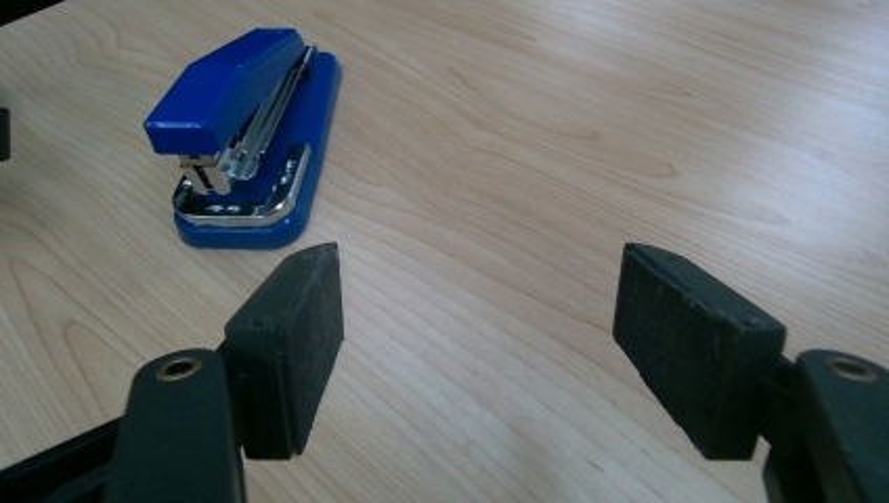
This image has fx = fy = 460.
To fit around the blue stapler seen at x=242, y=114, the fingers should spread 7.6 centimeters.
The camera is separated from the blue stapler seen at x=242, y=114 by 17.9 centimeters.
